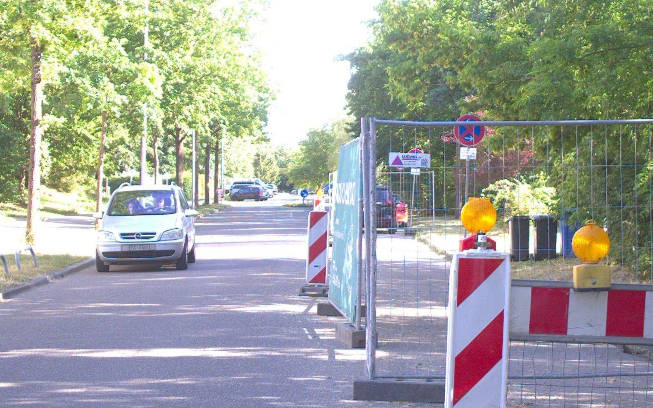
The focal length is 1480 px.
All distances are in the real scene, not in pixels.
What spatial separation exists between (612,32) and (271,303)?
18.8ft

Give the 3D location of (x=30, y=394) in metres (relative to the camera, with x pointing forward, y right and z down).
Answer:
(10.95, -2.19, 1.40)

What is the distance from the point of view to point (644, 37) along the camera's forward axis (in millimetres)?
16372

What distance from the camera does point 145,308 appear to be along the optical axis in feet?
60.3

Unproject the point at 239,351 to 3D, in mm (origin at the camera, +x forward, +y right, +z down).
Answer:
(13662, -802, 1351)

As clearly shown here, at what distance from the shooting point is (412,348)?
14004 mm

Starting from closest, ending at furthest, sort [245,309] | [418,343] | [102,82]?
[418,343] < [245,309] < [102,82]

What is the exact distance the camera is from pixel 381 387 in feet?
34.3

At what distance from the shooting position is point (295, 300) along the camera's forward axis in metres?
19.5

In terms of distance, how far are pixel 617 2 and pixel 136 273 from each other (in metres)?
11.1

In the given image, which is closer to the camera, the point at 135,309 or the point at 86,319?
the point at 86,319

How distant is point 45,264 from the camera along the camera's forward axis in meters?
26.5

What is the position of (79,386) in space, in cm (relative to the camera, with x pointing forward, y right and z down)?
(1130, -189, 138)

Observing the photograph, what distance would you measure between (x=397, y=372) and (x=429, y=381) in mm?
1713

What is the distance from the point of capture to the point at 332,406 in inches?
402

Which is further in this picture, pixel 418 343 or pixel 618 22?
pixel 618 22

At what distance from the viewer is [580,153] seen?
86.7 feet

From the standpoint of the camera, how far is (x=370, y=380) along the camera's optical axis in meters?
10.6

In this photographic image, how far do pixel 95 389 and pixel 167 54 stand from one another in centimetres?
3587

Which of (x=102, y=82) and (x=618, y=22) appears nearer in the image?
(x=618, y=22)

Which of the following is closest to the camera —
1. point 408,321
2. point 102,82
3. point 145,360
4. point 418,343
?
point 145,360

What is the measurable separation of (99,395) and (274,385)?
1327 mm

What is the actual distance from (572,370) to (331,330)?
3496 mm
